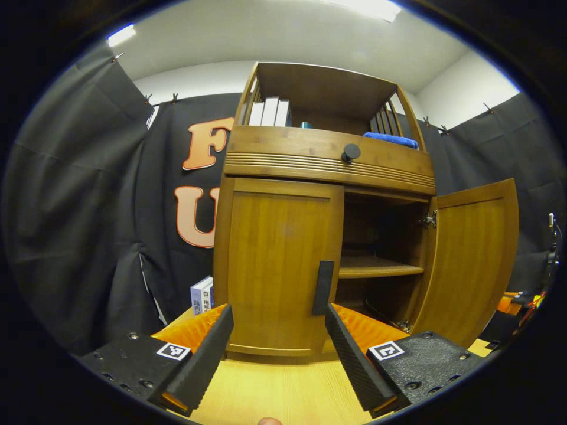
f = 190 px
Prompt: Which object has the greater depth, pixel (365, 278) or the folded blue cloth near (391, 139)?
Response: Pixel (365, 278).

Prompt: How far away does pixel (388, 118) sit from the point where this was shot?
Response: 24 in.

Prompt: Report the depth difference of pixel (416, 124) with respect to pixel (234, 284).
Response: 2 in.

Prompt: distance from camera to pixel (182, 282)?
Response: 34 in.

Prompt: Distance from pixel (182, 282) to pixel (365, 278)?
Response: 37 in.

